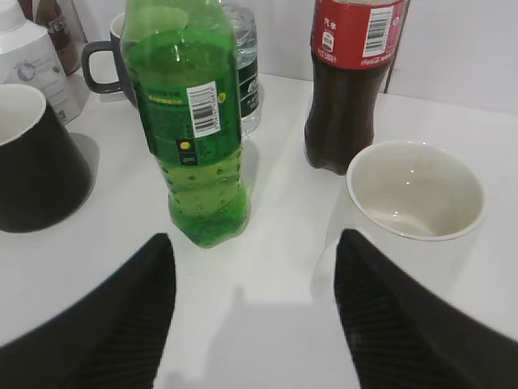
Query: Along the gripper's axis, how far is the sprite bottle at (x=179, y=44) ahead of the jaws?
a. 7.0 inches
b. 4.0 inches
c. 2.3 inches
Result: b
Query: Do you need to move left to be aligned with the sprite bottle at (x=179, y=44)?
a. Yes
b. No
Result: a
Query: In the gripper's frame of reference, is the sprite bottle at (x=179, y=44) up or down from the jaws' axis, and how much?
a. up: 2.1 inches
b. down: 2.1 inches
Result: a
